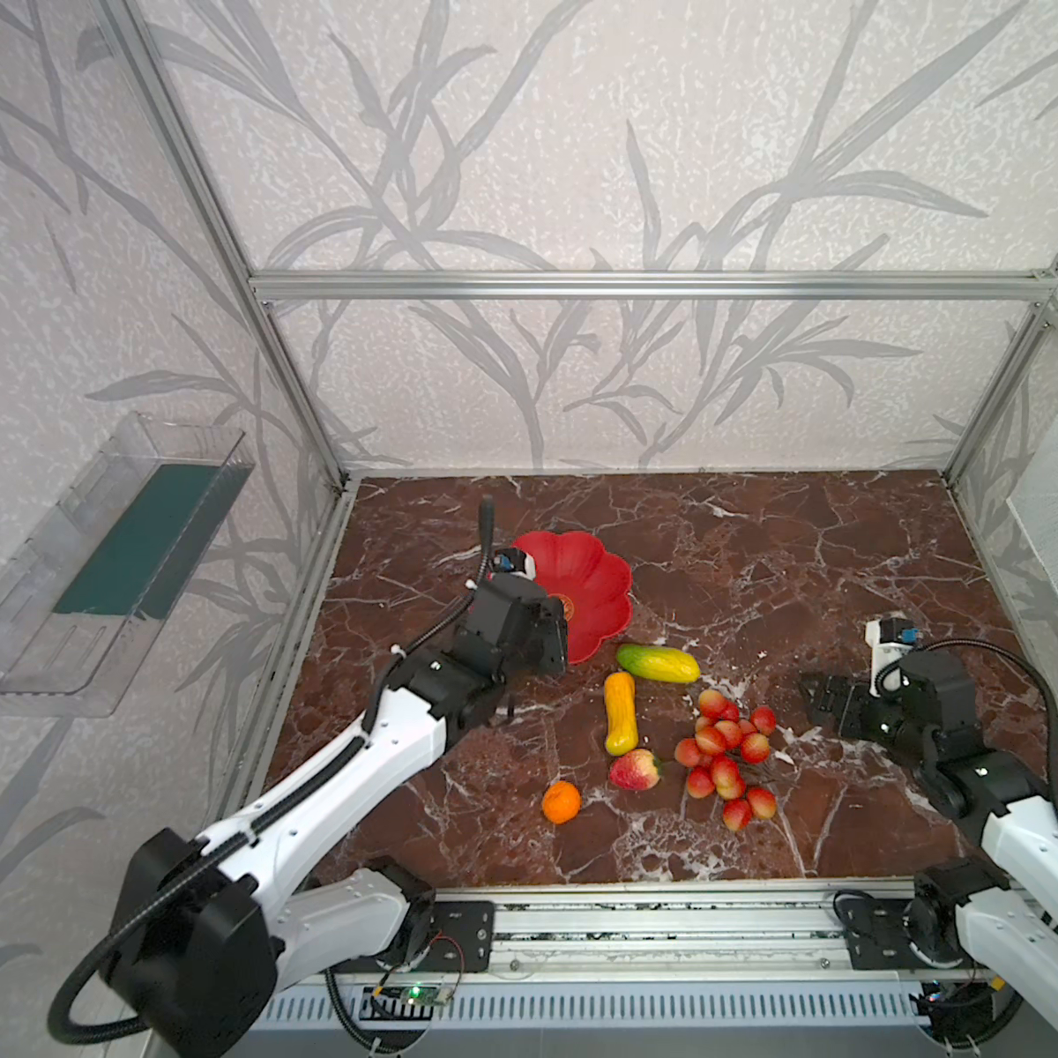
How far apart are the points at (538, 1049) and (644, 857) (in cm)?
22.3
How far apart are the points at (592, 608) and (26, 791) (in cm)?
69.7
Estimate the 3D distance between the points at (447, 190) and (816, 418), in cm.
72.2
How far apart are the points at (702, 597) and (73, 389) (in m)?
0.85
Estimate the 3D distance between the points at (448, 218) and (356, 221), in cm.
12.8
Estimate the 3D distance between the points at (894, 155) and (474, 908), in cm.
108.2
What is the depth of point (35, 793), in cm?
64.6
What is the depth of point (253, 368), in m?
1.01
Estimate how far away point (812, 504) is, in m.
1.20
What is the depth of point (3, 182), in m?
0.60
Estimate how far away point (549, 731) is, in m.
0.92
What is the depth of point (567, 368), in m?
1.11
